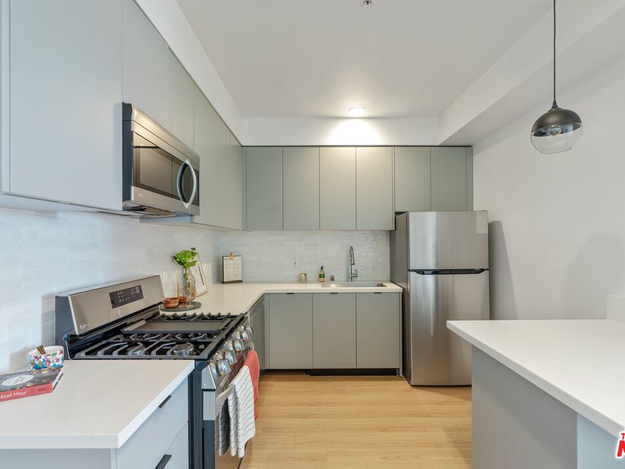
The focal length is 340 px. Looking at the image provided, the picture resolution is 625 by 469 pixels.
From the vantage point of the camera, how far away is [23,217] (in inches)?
49.8

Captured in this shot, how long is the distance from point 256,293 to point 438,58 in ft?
7.56

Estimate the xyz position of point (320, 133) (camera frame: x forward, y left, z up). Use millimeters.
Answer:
(3509, -86, 1054)

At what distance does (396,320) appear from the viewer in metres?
3.24

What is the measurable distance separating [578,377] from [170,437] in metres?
1.37

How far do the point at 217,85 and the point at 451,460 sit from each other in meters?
3.01

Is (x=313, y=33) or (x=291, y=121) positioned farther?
(x=291, y=121)

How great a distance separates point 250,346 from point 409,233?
1758 millimetres

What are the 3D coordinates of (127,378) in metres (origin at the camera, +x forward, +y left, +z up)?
(1.12, 0.61, -0.47)

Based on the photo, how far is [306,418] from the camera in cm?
251

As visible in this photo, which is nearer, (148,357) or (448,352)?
(148,357)

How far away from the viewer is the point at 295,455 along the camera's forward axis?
6.85ft

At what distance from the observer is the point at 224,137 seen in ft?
9.22

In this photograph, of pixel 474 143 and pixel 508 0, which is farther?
pixel 474 143

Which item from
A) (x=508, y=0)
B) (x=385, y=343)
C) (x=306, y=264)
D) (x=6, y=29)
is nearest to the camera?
(x=6, y=29)

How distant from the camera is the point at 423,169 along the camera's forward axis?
137 inches

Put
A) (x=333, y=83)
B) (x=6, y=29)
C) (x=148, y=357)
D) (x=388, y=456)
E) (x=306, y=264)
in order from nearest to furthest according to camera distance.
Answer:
(x=6, y=29), (x=148, y=357), (x=388, y=456), (x=333, y=83), (x=306, y=264)

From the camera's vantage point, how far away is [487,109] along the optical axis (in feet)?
8.31

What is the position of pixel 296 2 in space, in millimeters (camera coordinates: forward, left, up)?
(1790, 85, 1236)

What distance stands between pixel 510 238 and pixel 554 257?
0.55m

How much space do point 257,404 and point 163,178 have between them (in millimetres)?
2068

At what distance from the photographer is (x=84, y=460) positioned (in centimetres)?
85

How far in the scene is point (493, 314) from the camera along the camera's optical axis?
3118 millimetres
